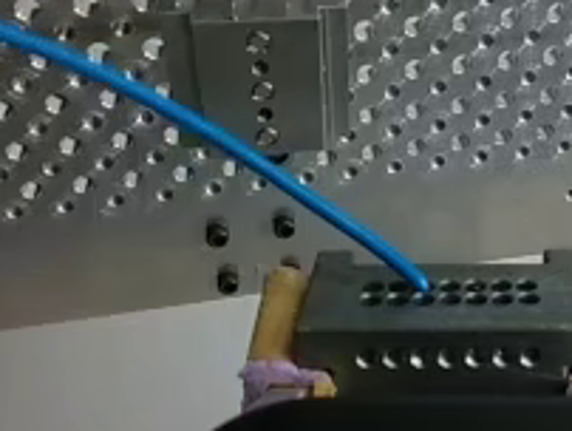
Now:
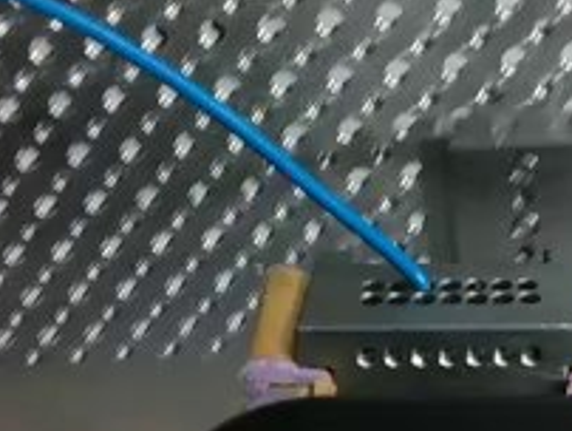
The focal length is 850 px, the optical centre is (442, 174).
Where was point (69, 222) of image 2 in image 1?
out of view
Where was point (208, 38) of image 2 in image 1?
out of view
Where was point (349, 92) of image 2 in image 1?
out of view
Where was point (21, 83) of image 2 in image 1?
out of view
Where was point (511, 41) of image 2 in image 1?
out of view
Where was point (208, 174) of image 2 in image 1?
out of view
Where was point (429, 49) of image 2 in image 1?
out of view
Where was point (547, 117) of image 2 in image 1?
out of view
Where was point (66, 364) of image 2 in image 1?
out of view
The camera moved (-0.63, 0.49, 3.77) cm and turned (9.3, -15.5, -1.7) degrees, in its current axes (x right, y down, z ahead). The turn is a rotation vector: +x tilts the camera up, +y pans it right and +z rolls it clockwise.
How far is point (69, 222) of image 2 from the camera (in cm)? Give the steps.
In image 1: out of view, so can't triangulate
Depth ~ 32.5 cm
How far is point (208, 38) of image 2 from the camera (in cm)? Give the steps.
In image 1: out of view, so can't triangulate
Depth ~ 28.9 cm
